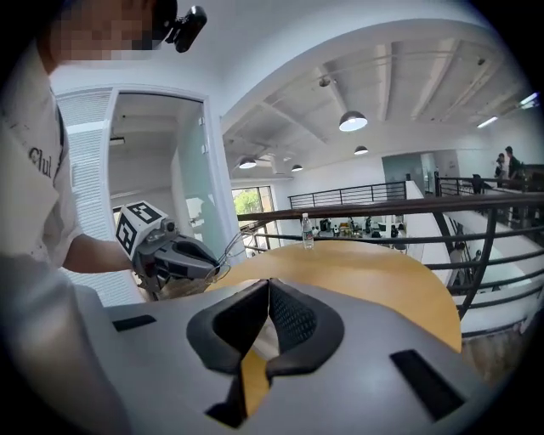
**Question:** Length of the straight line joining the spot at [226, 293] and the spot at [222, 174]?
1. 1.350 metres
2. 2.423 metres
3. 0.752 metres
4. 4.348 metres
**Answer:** 1.

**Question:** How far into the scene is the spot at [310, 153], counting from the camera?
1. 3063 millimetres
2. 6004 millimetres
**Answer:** 2.

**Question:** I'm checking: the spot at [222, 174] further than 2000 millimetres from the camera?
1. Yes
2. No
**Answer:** 2.

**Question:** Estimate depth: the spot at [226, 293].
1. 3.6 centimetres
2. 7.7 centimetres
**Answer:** 2.

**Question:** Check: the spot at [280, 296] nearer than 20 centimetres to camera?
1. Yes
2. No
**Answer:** 1.

